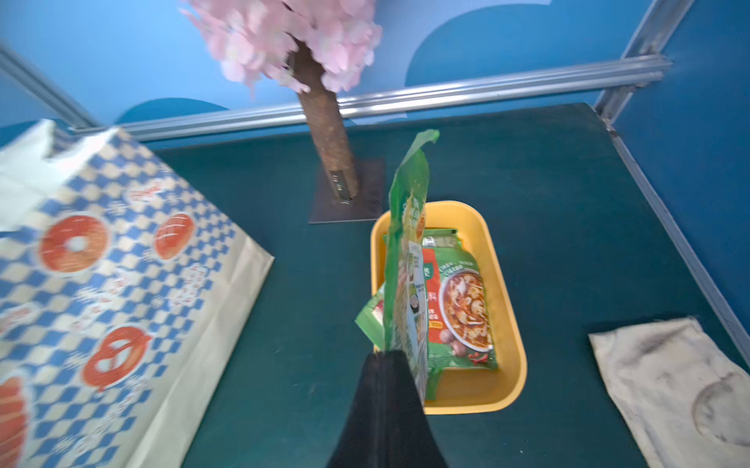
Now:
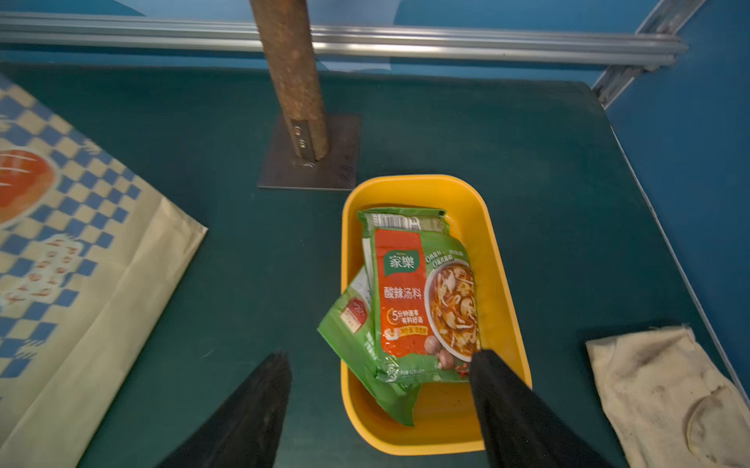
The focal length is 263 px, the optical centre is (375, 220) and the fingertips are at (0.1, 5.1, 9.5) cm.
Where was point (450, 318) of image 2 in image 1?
[462, 316]
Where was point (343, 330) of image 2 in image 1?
[374, 322]
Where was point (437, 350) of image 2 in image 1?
[451, 340]
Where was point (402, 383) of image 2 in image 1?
[424, 366]
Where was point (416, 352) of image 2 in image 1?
[432, 341]
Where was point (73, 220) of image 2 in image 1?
[202, 254]
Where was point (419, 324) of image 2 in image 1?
[435, 320]
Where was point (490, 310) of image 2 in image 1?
[495, 309]
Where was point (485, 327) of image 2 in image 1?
[494, 323]
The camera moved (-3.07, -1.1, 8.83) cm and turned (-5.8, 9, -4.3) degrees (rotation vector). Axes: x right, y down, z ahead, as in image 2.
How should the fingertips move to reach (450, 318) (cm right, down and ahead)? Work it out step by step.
Match in image 1: (462, 316)
Lens distortion: small
Without the rotation = (462, 316) rotated by (5.8, -9, 4.3) degrees = (410, 288)
Parallax in x = 410 - 450 = -40 px
Pixels from centre = 410 - 375 = 35 px
Depth = (focal length * move right - pixels from centre * move ahead) / parallax = (263 * (-3.07) - 35 * 8.83) / (-40) = (-807.41 - 309.05) / (-40) = -1116.46 / (-40) = 27.9 cm
Right of the camera ~ 8.1 cm
Down from the camera ~ 9.8 cm
Offset = (right, down, depth) - fingertips = (8.1, 9.8, 27.9) - (0.1, 5.1, 9.5) = (8.0, 4.7, 18.4) cm
Is that point where the fingertips would close? no
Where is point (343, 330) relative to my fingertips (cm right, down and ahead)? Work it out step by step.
Match in image 1: (374, 322)
Lens distortion: small
Without the rotation = (374, 322) rotated by (5.8, -9, 4.3) degrees = (326, 292)
Parallax in y = 292 - 330 = -38 px
Pixels from centre = 292 - 220 = 72 px
Depth = (focal length * move down - pixels from centre * move ahead) / parallax = (263 * (-1.1) - 72 * 8.83) / (-38) = (-289.3 - 635.76) / (-38) = -925.06 / (-38) = 24.3 cm
Right of the camera ~ -2.9 cm
Down from the camera ~ 9.5 cm
Offset = (right, down, depth) - fingertips = (-2.9, 9.5, 24.3) - (0.1, 5.1, 9.5) = (-3.0, 4.4, 14.8) cm
Is that point where the fingertips would close? no
